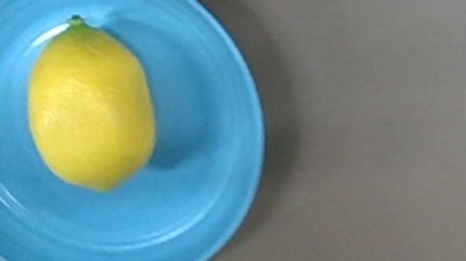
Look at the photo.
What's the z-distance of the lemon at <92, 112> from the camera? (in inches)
13.6 inches
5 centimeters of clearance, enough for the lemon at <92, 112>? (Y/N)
N
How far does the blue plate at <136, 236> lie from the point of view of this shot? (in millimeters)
415 millimeters
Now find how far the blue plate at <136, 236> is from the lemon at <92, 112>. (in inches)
4.1 inches
